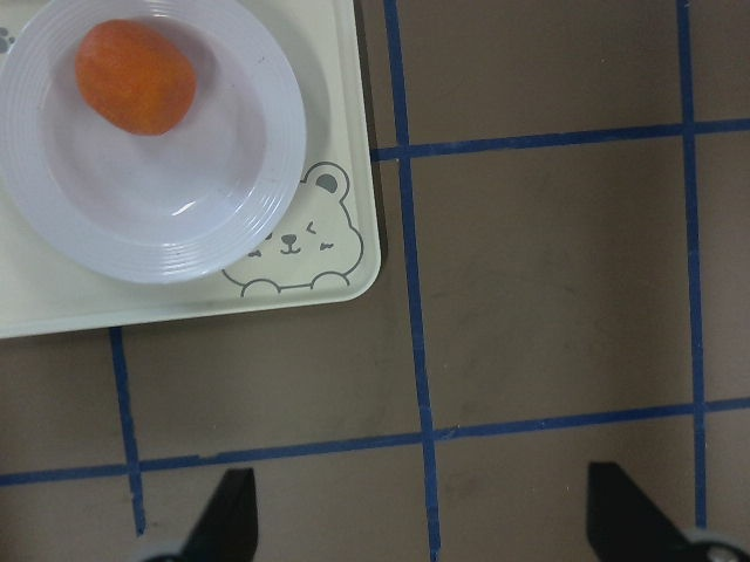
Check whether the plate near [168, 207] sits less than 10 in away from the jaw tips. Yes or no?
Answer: no
